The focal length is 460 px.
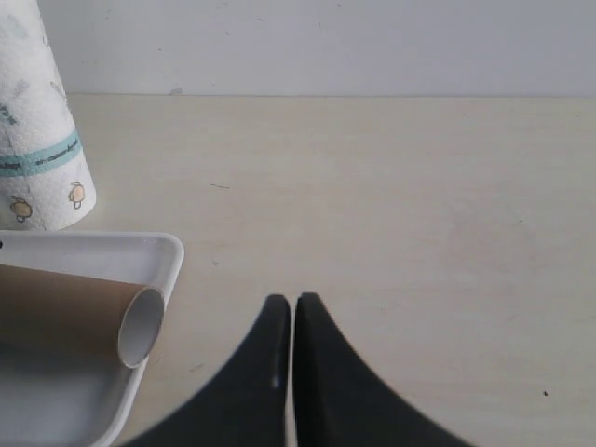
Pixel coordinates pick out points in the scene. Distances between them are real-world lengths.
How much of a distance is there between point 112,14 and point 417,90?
42.1 centimetres

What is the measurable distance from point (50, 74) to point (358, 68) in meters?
0.39

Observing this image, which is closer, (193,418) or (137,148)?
(193,418)

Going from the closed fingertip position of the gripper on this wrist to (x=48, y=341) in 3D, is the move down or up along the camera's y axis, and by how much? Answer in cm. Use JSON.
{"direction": "down", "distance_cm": 4.8}

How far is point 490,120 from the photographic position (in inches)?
23.14

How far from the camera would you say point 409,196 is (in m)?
0.46

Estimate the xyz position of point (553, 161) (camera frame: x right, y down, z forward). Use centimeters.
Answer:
(27.9, -4.7, 50.4)

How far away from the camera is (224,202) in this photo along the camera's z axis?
0.46 m

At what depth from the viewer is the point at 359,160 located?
0.51 metres

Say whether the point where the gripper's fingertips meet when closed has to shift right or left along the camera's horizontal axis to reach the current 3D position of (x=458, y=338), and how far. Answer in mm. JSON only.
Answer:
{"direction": "right", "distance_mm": 113}

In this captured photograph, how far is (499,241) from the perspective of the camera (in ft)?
1.31

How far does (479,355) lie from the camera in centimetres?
30.8

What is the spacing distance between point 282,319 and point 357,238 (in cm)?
31.0

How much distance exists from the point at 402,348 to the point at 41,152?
32.4 cm

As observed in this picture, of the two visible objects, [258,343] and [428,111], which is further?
[428,111]

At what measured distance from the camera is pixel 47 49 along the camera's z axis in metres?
0.37

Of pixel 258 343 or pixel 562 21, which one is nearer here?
pixel 258 343

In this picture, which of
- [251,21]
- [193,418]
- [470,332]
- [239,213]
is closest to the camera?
[193,418]

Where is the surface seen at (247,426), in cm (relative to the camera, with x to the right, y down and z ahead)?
(-0.7, 3.0, 6.3)

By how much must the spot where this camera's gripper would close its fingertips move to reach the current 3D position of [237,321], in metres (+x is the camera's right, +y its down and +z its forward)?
(-0.043, 0.053, 0.214)

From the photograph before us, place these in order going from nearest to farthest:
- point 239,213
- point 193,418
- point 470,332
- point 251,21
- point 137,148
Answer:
point 193,418, point 470,332, point 239,213, point 137,148, point 251,21

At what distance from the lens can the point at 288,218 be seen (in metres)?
0.43

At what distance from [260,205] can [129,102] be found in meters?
0.32

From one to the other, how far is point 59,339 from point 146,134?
0.35 meters

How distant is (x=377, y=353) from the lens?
0.31 meters

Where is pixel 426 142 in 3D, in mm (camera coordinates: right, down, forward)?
(154, -73, 544)

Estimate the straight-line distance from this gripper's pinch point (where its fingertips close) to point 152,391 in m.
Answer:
0.21
